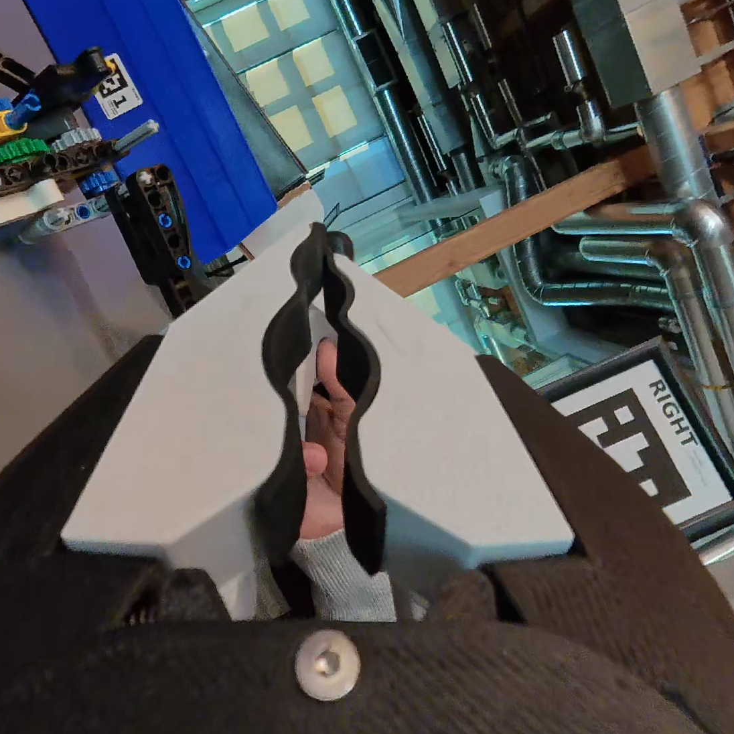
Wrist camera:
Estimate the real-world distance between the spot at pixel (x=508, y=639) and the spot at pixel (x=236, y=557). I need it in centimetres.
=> 3 cm
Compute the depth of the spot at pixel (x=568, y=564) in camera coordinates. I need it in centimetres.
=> 7 cm
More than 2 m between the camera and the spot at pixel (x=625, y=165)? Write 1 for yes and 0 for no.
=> 1
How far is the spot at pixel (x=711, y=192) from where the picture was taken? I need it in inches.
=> 105 in
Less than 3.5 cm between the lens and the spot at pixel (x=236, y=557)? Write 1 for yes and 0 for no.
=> 0
